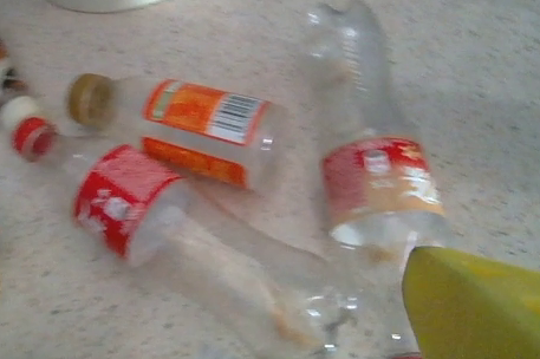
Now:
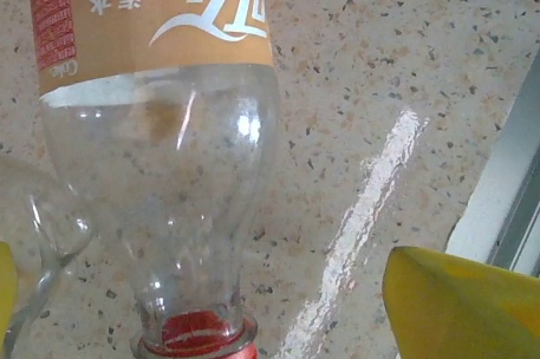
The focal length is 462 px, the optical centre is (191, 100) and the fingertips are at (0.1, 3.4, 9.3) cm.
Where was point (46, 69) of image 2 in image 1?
[351, 210]
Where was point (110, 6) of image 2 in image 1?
[381, 186]
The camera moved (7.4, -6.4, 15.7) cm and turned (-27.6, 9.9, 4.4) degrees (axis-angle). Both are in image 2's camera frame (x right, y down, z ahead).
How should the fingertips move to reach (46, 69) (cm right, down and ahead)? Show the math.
Same point in image 1: (351, 210)
Lens distortion: small
Corrected for the turn = (351, 210) rotated by (27.6, -9.9, -4.4) degrees = (265, -26)
Shift in x = 265 - 46 = 219 px
Pixels from centre = 265 - 191 = 74 px
Depth = (focal length * move right - pixels from centre * move ahead) / shift = (462 * 7.4 - 74 * 15.7) / 219 = (3418.8 - 1161.8) / 219 = 2257 / 219 = 10.3 cm
Right of the camera = (x - centre x) * depth / focal length = (46 - 191) * 10.3 / 462 = -3.2 cm
Down from the camera = (y - centre y) * depth / focal length = (69 - 100) * 10.3 / 462 = -0.7 cm
From the fingertips = (right, down, depth) - fingertips = (-3.2, -0.7, 10.3) - (0.1, 3.4, 9.3) = (-3.3, -4.1, 1.0) cm
Would the fingertips close on that exact spot? no
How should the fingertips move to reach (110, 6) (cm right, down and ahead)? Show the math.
Same point in image 1: (381, 186)
Lens distortion: small
Corrected for the turn = (381, 186) rotated by (27.6, -9.9, -4.4) degrees = (294, -52)
Shift in x = 294 - 110 = 184 px
Pixels from centre = 294 - 191 = 103 px
Depth = (focal length * move right - pixels from centre * move ahead) / shift = (462 * 7.4 - 103 * 15.7) / 184 = (3418.8 - 1617.1) / 184 = 1801.7 / 184 = 9.8 cm
Right of the camera = (x - centre x) * depth / focal length = (110 - 191) * 9.8 / 462 = -1.7 cm
Down from the camera = (y - centre y) * depth / focal length = (6 - 100) * 9.8 / 462 = -2.0 cm
From the fingertips = (right, down, depth) - fingertips = (-1.7, -2.0, 9.8) - (0.1, 3.4, 9.3) = (-1.8, -5.4, 0.5) cm
Would the fingertips close on that exact spot? no
